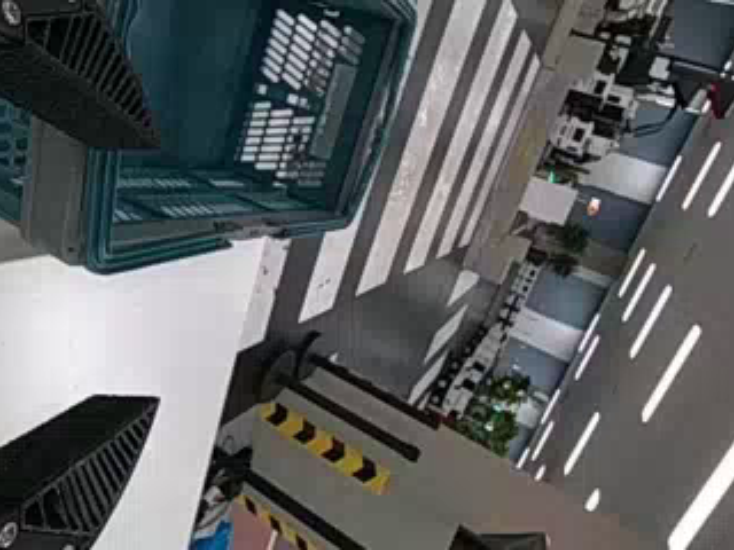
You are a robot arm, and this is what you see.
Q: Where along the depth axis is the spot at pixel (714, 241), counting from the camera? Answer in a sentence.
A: The distance between the lens and the spot at pixel (714, 241) is 656.1 centimeters.
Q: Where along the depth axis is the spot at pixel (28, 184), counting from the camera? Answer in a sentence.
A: The distance between the lens and the spot at pixel (28, 184) is 21.9 centimeters.
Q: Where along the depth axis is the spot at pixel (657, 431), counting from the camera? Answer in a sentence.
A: The distance between the lens and the spot at pixel (657, 431) is 536.0 centimeters.
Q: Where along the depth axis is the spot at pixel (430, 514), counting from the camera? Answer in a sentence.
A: The distance between the lens and the spot at pixel (430, 514) is 243.8 centimeters.
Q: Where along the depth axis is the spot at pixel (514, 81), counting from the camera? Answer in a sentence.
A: The distance between the lens and the spot at pixel (514, 81) is 495.2 centimeters.
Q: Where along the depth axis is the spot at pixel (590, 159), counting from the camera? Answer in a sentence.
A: The distance between the lens and the spot at pixel (590, 159) is 937.9 centimeters.
